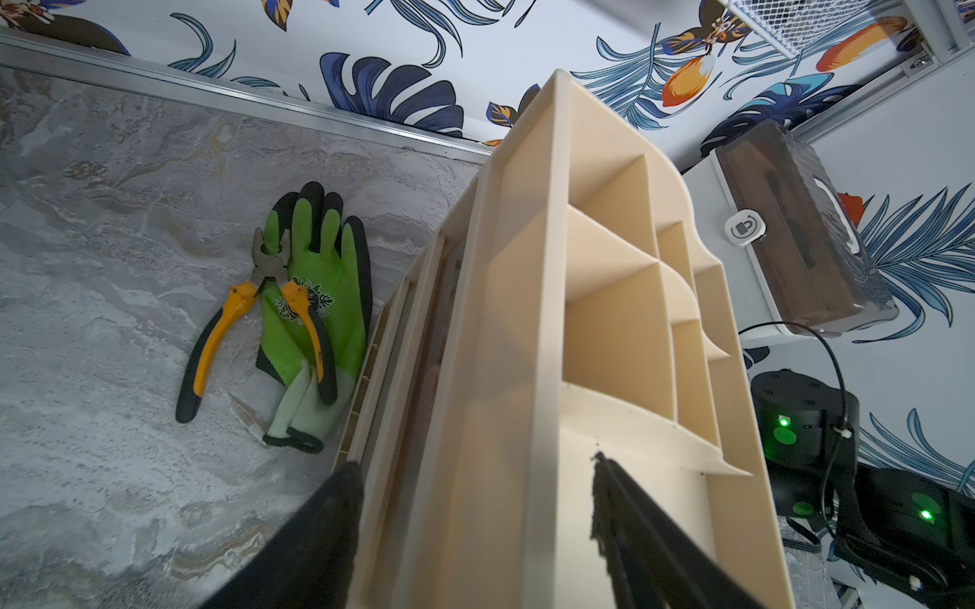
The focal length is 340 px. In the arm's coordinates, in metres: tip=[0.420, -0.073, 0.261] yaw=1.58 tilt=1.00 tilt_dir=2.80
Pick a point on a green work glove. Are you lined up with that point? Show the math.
Green work glove: at (330, 255)
Spot straight below the gripper: (480, 480)
Error right in the picture ≈ -0.043 m
Error up in the picture ≈ 0.178 m
Picture right, in the arm's axes = (cos(yaw), sin(yaw)) = (cos(1.58), sin(1.58)) = (-0.009, 1.000)
Picture up, in the arm's axes = (-sin(yaw), cos(yaw)) = (-1.000, -0.009)
Move = error right × picture right + error up × picture up = -0.043 × (-0.009, 1.000) + 0.178 × (-1.000, -0.009) = (-0.178, -0.045) m
Target = tip + move = (0.420, -0.073) + (-0.178, -0.045) = (0.242, -0.118) m
Distance to move = √((-0.178)² + (-0.045)²) = 0.184 m
Lined up (within 0.02 m)? 0.184 ≥ 0.02, so no
